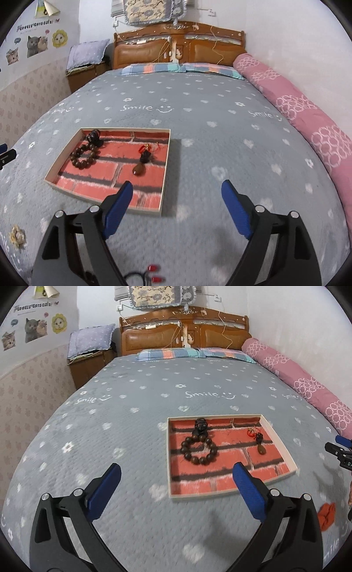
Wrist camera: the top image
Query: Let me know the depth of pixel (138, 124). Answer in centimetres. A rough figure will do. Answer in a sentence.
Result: It's about 47 cm away.
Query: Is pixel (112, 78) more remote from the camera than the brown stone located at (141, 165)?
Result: Yes
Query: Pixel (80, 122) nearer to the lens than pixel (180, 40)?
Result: Yes
